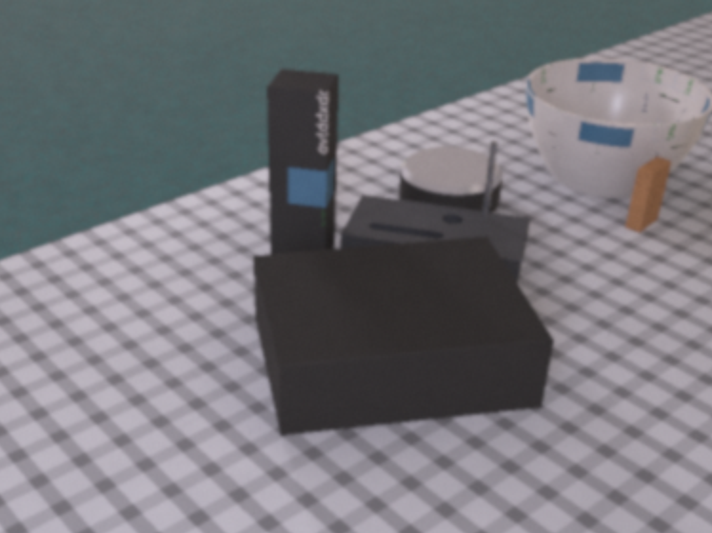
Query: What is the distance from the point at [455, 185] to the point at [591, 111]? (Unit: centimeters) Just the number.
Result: 21.4
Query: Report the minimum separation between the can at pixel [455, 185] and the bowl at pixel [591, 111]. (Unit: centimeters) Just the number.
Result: 4.6
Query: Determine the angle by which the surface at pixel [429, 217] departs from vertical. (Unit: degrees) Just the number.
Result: 90
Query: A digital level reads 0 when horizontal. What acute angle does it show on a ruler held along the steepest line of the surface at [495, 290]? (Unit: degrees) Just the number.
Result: 0
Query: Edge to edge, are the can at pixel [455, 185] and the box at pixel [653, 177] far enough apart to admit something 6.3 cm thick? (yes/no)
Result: Yes.
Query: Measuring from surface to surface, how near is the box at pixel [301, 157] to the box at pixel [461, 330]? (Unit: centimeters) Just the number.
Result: 6.1
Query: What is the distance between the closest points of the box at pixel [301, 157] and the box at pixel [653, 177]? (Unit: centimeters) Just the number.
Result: 23.8
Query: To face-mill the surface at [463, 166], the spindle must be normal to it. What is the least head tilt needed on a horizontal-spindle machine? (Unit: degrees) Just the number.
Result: 90
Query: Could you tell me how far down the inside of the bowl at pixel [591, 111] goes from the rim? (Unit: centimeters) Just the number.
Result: 7.5
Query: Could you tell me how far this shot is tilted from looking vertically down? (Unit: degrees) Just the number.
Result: 59
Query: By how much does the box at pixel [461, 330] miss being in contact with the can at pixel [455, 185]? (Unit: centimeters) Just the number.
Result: 10.6
